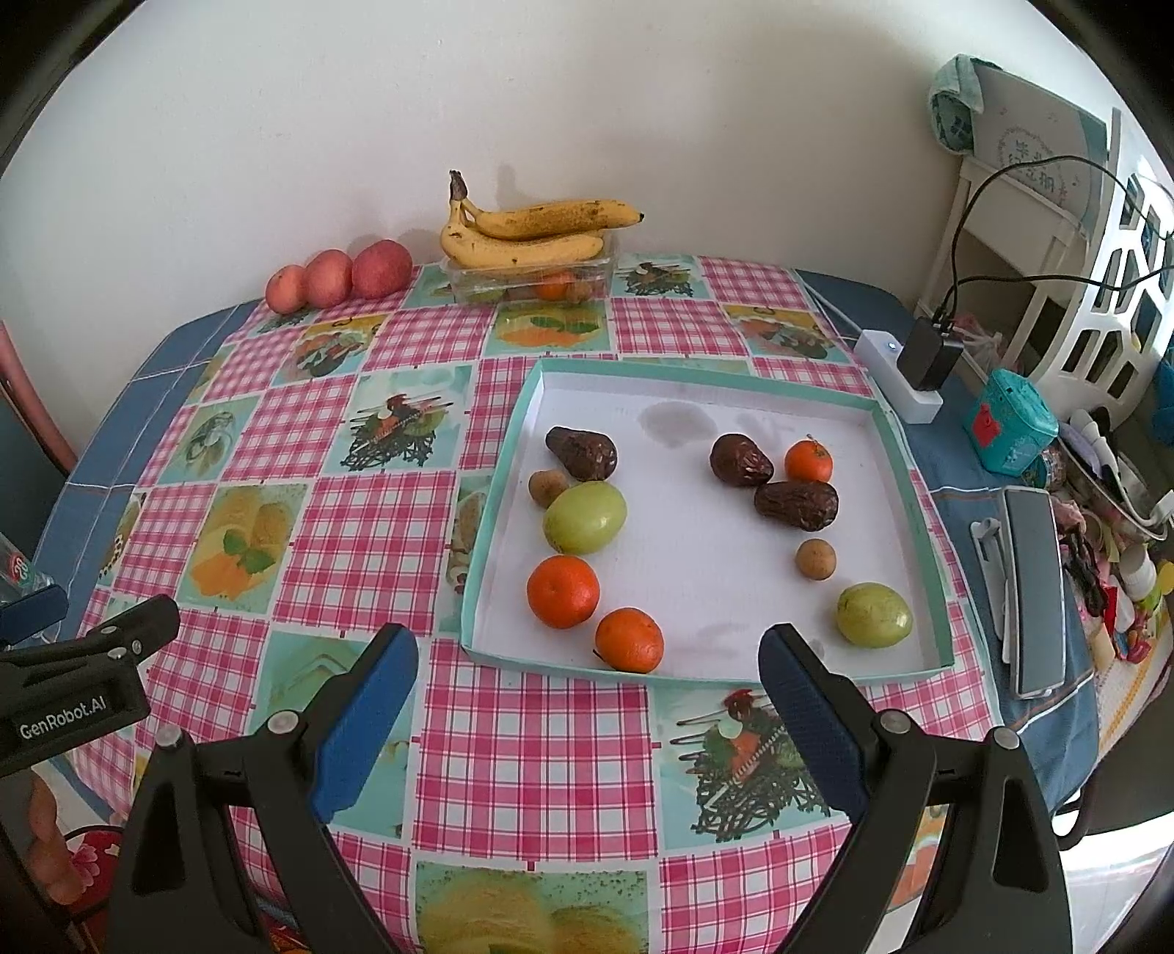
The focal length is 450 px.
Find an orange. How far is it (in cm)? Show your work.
Location: (629, 639)
Edges: (593, 640), (664, 640)
Apparent span = 664 − 593 = 71 px
True span ≈ 3.5 cm
Distance = focal length × true span ÷ apparent span = 450 × 3.5 ÷ 71 = 22.2 cm
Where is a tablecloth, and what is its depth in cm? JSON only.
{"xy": [529, 734], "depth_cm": 21.0}
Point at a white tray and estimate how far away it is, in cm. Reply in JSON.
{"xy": [507, 456], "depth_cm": 29.1}
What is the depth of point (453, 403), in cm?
35.5
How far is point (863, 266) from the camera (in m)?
0.502
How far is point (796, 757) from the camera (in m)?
0.195
